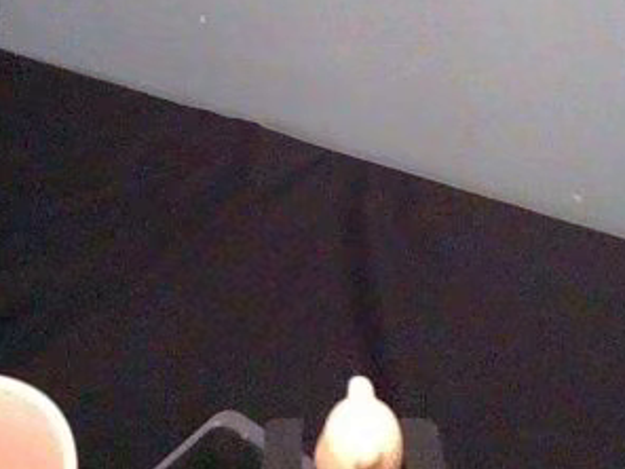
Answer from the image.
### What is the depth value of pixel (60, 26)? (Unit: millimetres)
728 mm

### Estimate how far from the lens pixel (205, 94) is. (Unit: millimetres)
634 mm

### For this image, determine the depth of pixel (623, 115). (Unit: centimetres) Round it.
41 cm

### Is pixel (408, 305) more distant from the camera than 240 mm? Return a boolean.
True

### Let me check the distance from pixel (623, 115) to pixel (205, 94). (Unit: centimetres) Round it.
33 cm

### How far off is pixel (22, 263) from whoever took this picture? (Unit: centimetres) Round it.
51 cm

